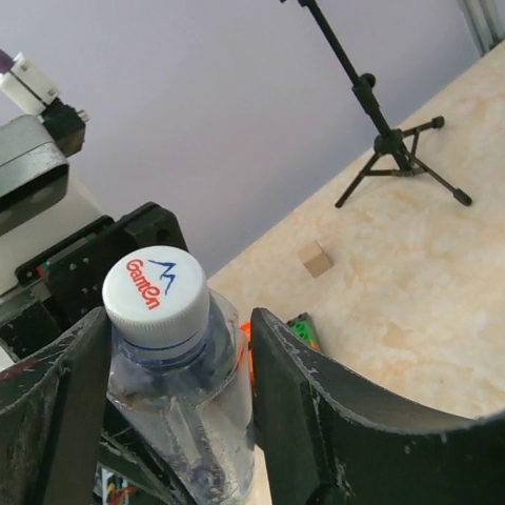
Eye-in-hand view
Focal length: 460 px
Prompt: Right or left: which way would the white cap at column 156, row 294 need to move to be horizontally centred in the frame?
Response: right

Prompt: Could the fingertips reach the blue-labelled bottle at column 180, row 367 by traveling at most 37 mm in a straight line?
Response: yes

